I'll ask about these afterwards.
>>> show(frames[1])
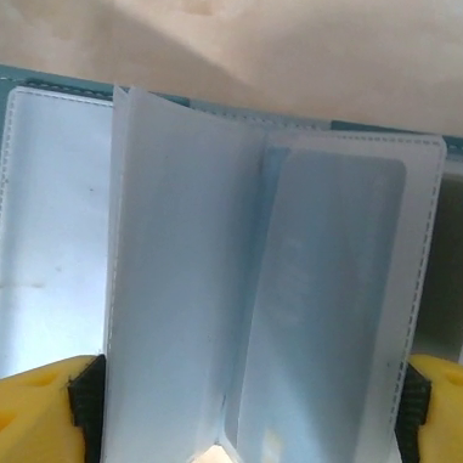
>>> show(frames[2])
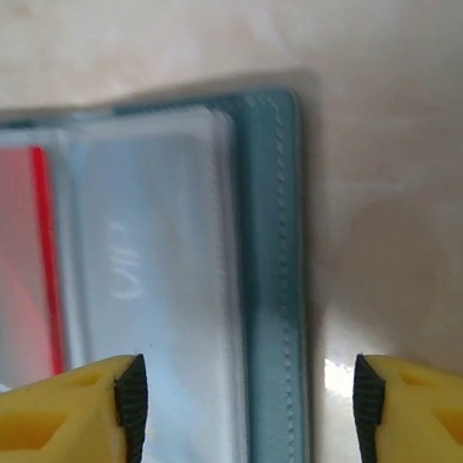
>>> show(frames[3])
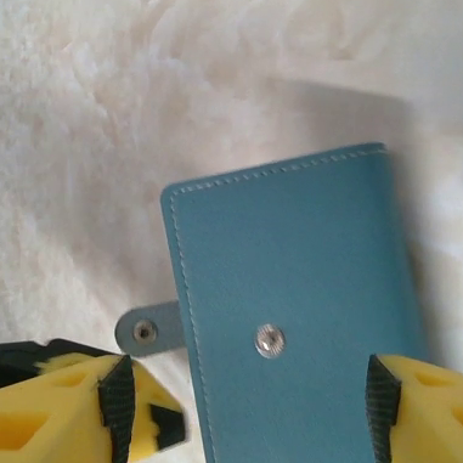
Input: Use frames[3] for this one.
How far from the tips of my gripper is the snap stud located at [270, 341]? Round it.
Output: Approximately 5 centimeters
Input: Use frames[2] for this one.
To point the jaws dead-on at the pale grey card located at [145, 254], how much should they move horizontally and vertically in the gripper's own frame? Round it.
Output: 3 centimeters to the left / 1 centimeter up
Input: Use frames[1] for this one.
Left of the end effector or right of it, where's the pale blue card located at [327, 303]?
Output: Right
